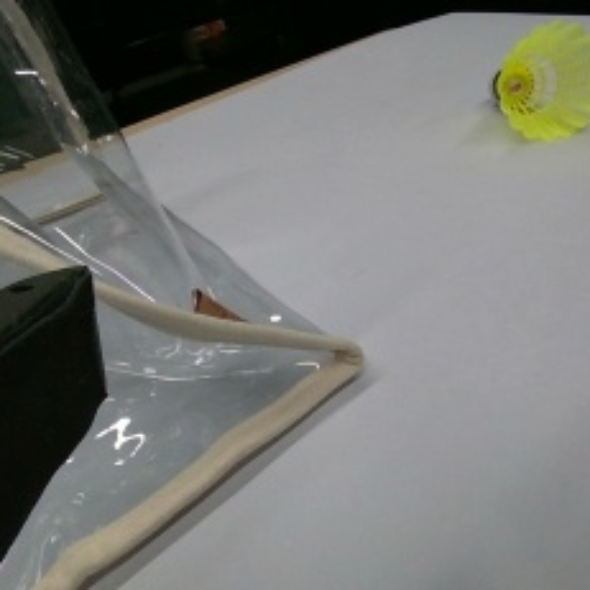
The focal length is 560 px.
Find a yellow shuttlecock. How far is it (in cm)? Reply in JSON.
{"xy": [552, 77], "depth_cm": 33.1}
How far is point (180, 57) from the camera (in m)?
1.545
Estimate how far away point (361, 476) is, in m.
0.161
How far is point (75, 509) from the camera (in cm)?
16.0
